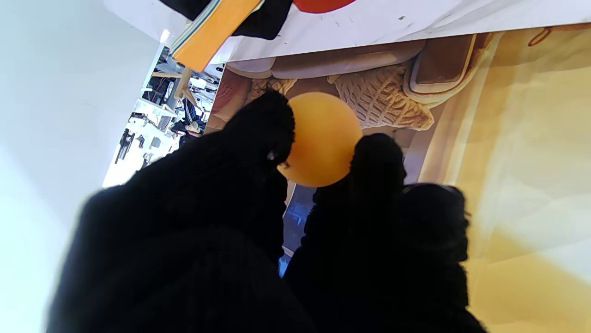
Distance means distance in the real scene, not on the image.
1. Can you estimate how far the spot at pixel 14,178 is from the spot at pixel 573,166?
144.9 cm
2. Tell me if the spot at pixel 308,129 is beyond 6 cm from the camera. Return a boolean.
True
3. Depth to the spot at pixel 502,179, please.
38.5 cm
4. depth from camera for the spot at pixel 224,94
97.6 cm
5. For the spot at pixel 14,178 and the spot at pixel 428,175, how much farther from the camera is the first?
40.0 cm
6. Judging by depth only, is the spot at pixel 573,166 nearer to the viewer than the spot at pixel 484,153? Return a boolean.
True
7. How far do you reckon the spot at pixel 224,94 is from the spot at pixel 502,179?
88.9 cm
